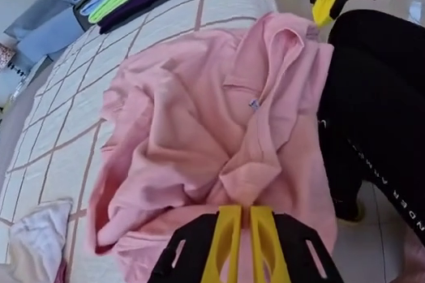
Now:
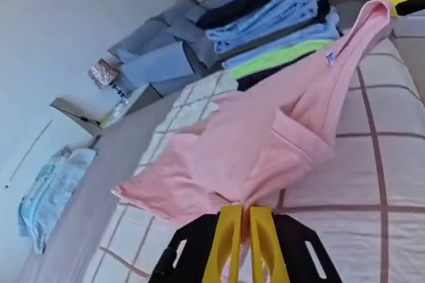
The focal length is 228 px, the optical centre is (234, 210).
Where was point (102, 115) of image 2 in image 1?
[4, 100]
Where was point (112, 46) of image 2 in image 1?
[8, 27]
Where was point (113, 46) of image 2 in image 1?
[9, 26]
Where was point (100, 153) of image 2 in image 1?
[1, 136]
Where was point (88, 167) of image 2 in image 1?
out of view
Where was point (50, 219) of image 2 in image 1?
out of view
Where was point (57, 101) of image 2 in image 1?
out of view
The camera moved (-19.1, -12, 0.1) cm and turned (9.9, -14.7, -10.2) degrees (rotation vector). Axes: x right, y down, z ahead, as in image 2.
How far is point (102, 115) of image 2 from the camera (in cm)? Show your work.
In image 1: (4, 100)
Lens distortion: too large to triangulate
Estimated depth ~ 176.9 cm
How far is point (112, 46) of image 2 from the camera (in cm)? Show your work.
In image 1: (8, 27)
Lens distortion: too large to triangulate
Estimated depth ~ 168.6 cm
